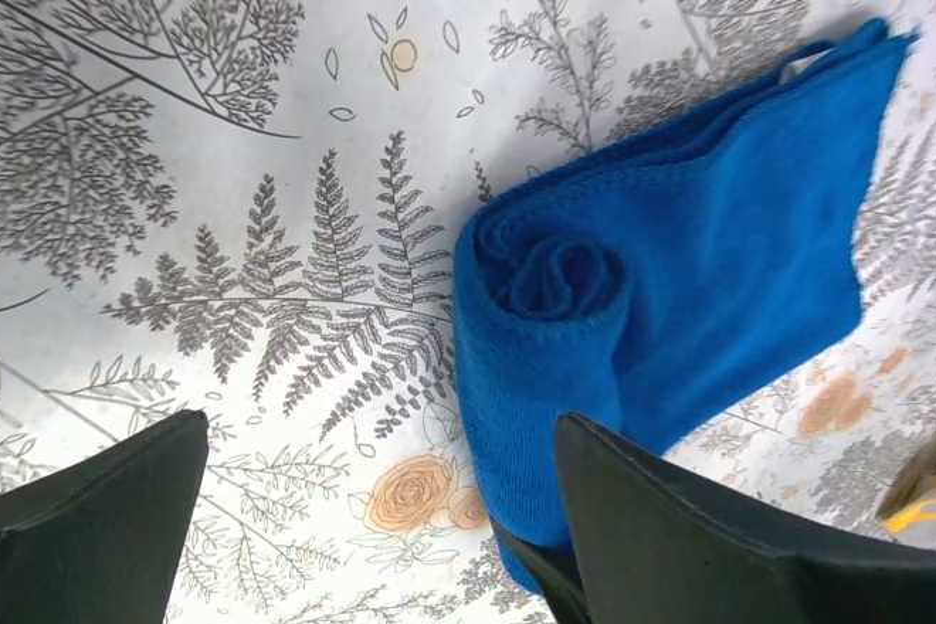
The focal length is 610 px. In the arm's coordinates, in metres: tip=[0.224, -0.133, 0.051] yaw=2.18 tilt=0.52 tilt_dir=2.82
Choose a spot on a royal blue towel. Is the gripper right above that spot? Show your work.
Royal blue towel: pixel (655, 282)
Going straight down, the gripper lands at: (315, 334)
Gap right in the image ~ 0.123 m
Gap up in the image ~ -0.002 m
Image right, in the arm's axes = (cos(yaw), sin(yaw)) = (cos(2.18), sin(2.18)) = (-0.572, 0.820)
Image up, in the arm's axes = (-sin(yaw), cos(yaw)) = (-0.820, -0.572)
Move = gap right * image right + gap up * image up = 0.123 * (-0.572, 0.820) + (-0.002) * (-0.820, -0.572) = (-0.069, 0.102) m
New position = tip + move = (0.224, -0.133) + (-0.069, 0.102) = (0.155, -0.031) m
Distance to move = sqrt((-0.069)**2 + 0.102**2) = 0.123 m
Lined up (within 0.02 m)? 0.123 >= 0.02, so no
